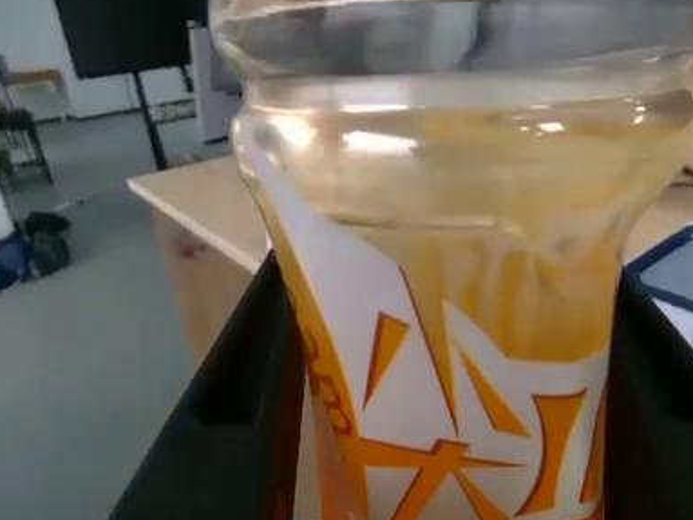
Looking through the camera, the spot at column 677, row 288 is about 30.8 centimeters away.
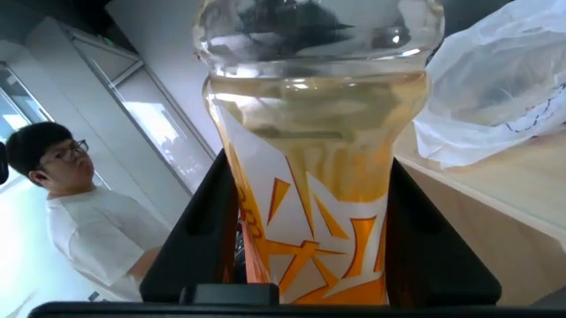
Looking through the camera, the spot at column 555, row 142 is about 35.9 centimeters away.
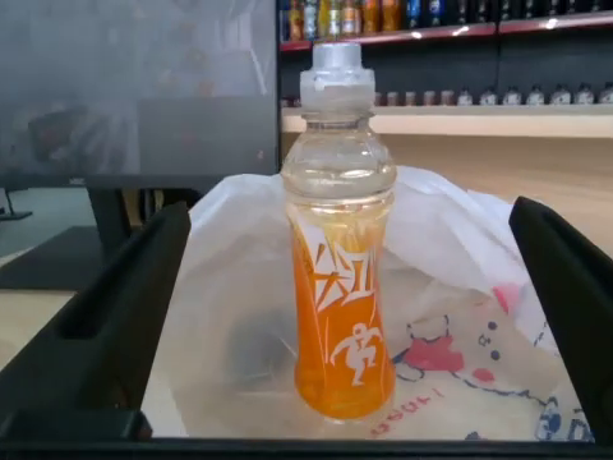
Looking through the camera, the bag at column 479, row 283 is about 32.6 centimeters away.
